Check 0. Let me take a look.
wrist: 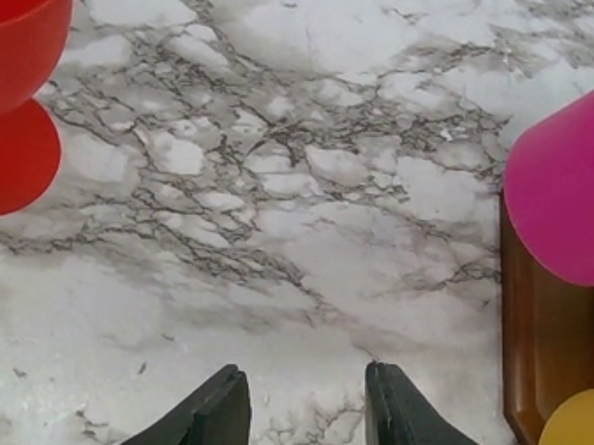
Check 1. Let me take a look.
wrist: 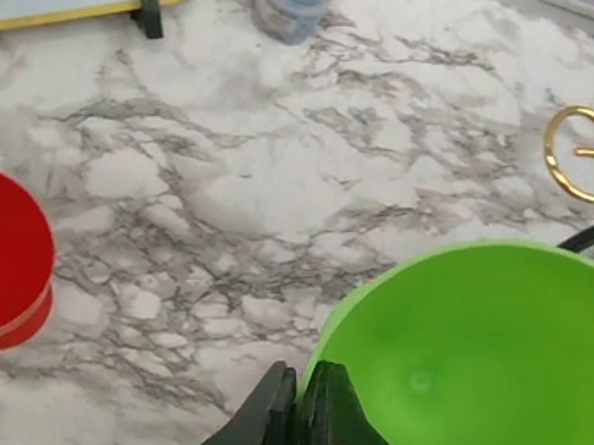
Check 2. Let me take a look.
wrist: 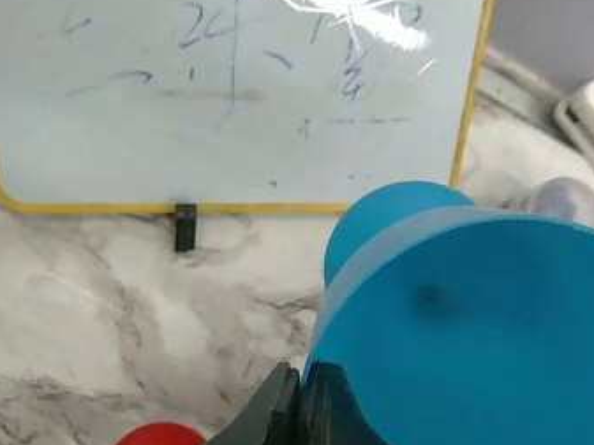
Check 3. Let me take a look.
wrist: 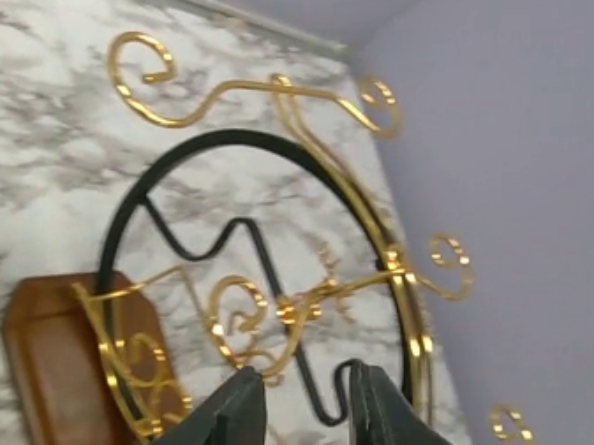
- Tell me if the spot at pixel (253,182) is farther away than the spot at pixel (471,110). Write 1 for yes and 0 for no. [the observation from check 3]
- 0
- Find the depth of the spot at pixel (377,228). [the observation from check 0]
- 41.1 cm.
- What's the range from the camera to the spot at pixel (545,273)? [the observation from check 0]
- 41.7 cm.
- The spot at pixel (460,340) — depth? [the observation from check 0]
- 40.2 cm.
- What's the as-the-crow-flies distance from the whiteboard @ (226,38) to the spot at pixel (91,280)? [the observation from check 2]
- 17.6 cm.
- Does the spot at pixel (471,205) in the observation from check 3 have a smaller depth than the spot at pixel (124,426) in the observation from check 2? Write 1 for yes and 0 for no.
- 0
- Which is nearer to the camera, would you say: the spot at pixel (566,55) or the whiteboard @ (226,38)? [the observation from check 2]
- The whiteboard @ (226,38).
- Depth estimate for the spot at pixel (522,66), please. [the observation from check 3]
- 93.4 cm.
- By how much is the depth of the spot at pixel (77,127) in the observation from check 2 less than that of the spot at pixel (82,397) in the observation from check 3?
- 10.0 cm.
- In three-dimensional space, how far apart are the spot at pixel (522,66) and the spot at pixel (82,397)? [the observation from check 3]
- 71.2 cm.
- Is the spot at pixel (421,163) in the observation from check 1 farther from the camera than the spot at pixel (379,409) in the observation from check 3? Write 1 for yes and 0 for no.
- 1
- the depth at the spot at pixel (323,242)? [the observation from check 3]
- 84.3 cm.
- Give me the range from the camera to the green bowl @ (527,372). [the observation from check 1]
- 17.3 cm.
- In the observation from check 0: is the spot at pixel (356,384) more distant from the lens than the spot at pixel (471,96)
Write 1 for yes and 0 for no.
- 0
